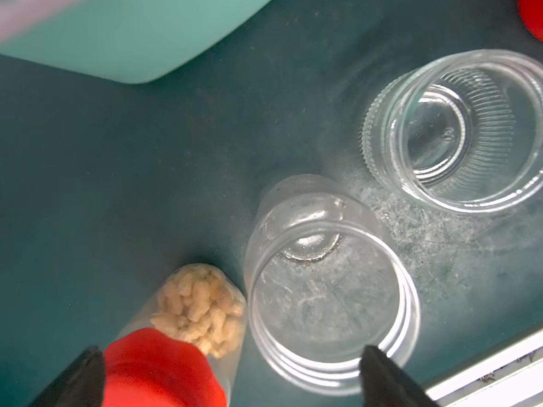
**Question:** Distance of the spot at pixel (93, 206) from the lens? Use cm.
**Answer:** 24.4 centimetres

**Question:** The tan peanuts at (200, 306) or the red-lidded jar at (157, 396), farther from camera?
**Answer:** the tan peanuts

**Question:** Which one's further back, the spot at pixel (8, 387) or the spot at pixel (33, 134)?
**Answer:** the spot at pixel (8, 387)

